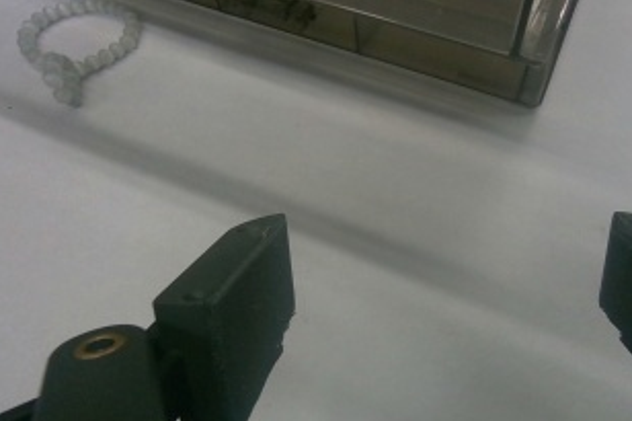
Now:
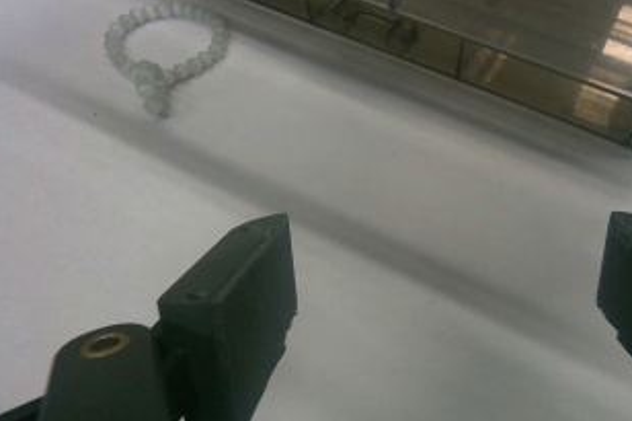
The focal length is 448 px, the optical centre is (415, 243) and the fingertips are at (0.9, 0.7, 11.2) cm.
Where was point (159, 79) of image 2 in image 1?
[68, 70]
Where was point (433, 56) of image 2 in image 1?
[331, 32]
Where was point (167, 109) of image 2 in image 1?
[79, 98]
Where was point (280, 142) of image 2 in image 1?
[189, 123]
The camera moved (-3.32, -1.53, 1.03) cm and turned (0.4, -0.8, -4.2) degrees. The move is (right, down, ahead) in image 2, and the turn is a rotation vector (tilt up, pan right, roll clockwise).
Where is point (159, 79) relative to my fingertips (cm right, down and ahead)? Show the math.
Match in image 1: (68, 70)
Lens distortion: small
Corrected for the turn = (68, 70) rotated by (-0.4, 0.8, 4.2) degrees = (92, 51)
Parallax in x = 92 − 159 = -67 px
Pixels from centre = 92 − 415 = -323 px
Depth = (focal length × move right − pixels from centre × move ahead) / parallax = (448 × (-3.32) − (-323) × 1.03) / (-67) = (-1487.36 − (-332.69)) / (-67) = -1154.67 / (-67) = 17.2 cm
Right of the camera = (x − centre x) × depth / focal length = (159 − 415) × 17.2 / 448 = -9.8 cm
Down from the camera = (y − centre y) × depth / focal length = (79 − 243) × 17.2 / 448 = -6.3 cm
Offset = (right, down, depth) − fingertips = (-9.8, -6.3, 17.2) − (0.9, 0.7, 11.2) = (-10.7, -7.0, 6.0) cm
Between the fingers? no
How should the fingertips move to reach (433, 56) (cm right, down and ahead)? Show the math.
Match in image 1: (331, 32)
Lens distortion: small
Corrected for the turn = (331, 32) rotated by (-0.4, 0.8, 4.2) degrees = (353, 31)
Parallax in x = 353 − 433 = -80 px
Pixels from centre = 353 − 415 = -62 px
Depth = (focal length × move right − pixels from centre × move ahead) / parallax = (448 × (-3.32) − (-62) × 1.03) / (-80) = (-1487.36 − (-63.86)) / (-80) = -1423.5 / (-80) = 17.8 cm
Right of the camera = (x − centre x) × depth / focal length = (433 − 415) × 17.8 / 448 = 0.7 cm
Down from the camera = (y − centre y) × depth / focal length = (56 − 243) × 17.8 / 448 = -7.4 cm
Offset = (right, down, depth) − fingertips = (0.7, -7.4, 17.8) − (0.9, 0.7, 11.2) = (-0.2, -8.1, 6.6) cm
Between the fingers? no
